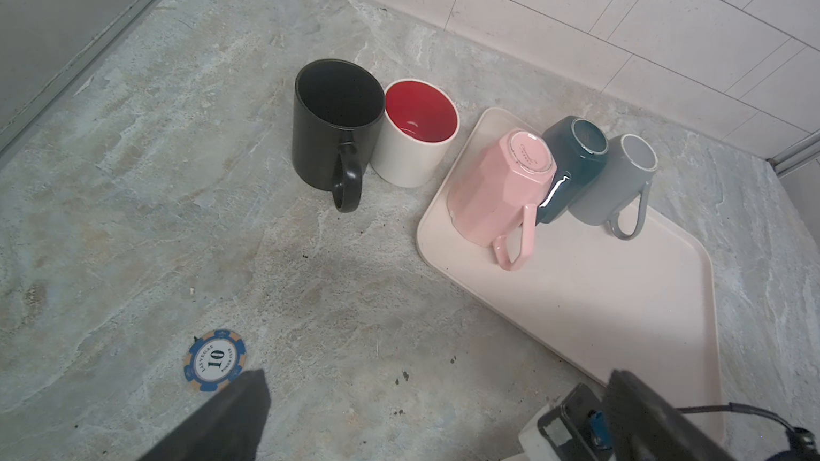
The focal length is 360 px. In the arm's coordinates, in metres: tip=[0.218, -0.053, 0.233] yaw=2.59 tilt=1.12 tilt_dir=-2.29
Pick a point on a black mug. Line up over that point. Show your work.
Black mug: at (340, 96)
Where the gripper would land: (329, 437)
Offset right in the image ≈ -0.039 m (measured parallel to the ground, though from here the point appears right of the landing spot)
Offset up in the image ≈ 0.268 m
Image right, in the arm's axes = (cos(yaw), sin(yaw)) = (cos(2.59), sin(2.59)) = (-0.852, 0.524)
Image up, in the arm's axes = (-sin(yaw), cos(yaw)) = (-0.524, -0.852)
Move = offset right × image right + offset up × image up = -0.039 × (-0.852, 0.524) + 0.268 × (-0.524, -0.852) = (-0.107, -0.249) m
Target = tip + move = (0.218, -0.053) + (-0.107, -0.249) = (0.111, -0.302) m
Length of the move = √((-0.107)² + (-0.249)²) = 0.271 m
Already lined up (within 0.02 m)? 0.271 ≥ 0.02, so no
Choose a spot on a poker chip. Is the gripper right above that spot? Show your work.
Poker chip: at (215, 359)
Where the gripper would land: (329, 437)
Offset right in the image ≈ -0.092 m
Offset up in the image ≈ 0.046 m
Image right, in the arm's axes = (cos(yaw), sin(yaw)) = (cos(2.59), sin(2.59)) = (-0.852, 0.524)
Image up, in the arm's axes = (-sin(yaw), cos(yaw)) = (-0.524, -0.852)
Move = offset right × image right + offset up × image up = -0.092 × (-0.852, 0.524) + 0.046 × (-0.524, -0.852) = (0.054, -0.087) m
Target = tip + move = (0.218, -0.053) + (0.054, -0.087) = (0.272, -0.140) m
Length of the move = √(0.054² + (-0.087)²) = 0.102 m
Lined up (within 0.02 m)? 0.102 ≥ 0.02, so no
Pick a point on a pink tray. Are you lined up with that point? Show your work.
Pink tray: at (611, 301)
Where the gripper would land: (329, 437)
Offset right in the image ≈ 0.308 m
Offset up in the image ≈ 0.127 m
Image right, in the arm's axes = (cos(yaw), sin(yaw)) = (cos(2.59), sin(2.59)) = (-0.852, 0.524)
Image up, in the arm's axes = (-sin(yaw), cos(yaw)) = (-0.524, -0.852)
Move = offset right × image right + offset up × image up = 0.308 × (-0.852, 0.524) + 0.127 × (-0.524, -0.852) = (-0.329, 0.053) m
Target = tip + move = (0.218, -0.053) + (-0.329, 0.053) = (-0.111, 0.000) m
Length of the move = √((-0.329)² + 0.053²) = 0.333 m
Lined up (within 0.02 m)? 0.333 ≥ 0.02, so no
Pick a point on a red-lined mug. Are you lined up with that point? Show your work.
Red-lined mug: at (422, 120)
Where the gripper would land: (329, 437)
Offset right in the image ≈ 0.056 m
Offset up in the image ≈ 0.289 m
Image right, in the arm's axes = (cos(yaw), sin(yaw)) = (cos(2.59), sin(2.59)) = (-0.852, 0.524)
Image up, in the arm's axes = (-sin(yaw), cos(yaw)) = (-0.524, -0.852)
Move = offset right × image right + offset up × image up = 0.056 × (-0.852, 0.524) + 0.289 × (-0.524, -0.852) = (-0.199, -0.217) m
Target = tip + move = (0.218, -0.053) + (-0.199, -0.217) = (0.019, -0.270) m
Length of the move = √((-0.199)² + (-0.217)²) = 0.294 m
Lined up (within 0.02 m)? 0.294 ≥ 0.02, so no
